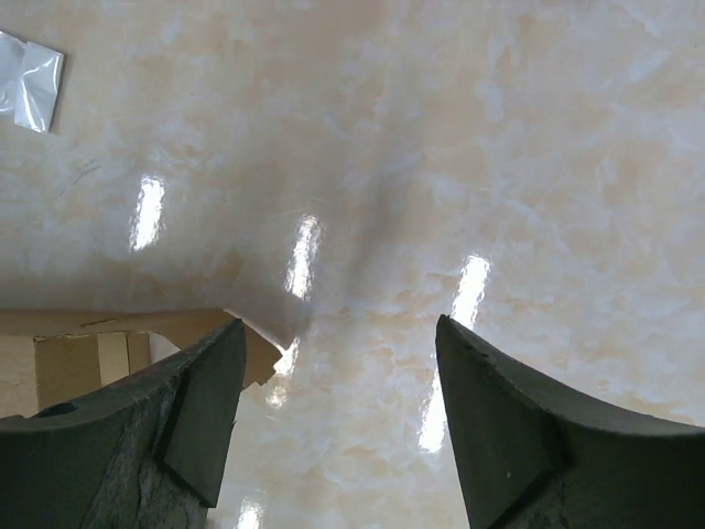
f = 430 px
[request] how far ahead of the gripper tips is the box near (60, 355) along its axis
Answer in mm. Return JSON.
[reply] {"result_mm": 21}
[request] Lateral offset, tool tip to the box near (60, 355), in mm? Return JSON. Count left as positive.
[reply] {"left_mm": 139}
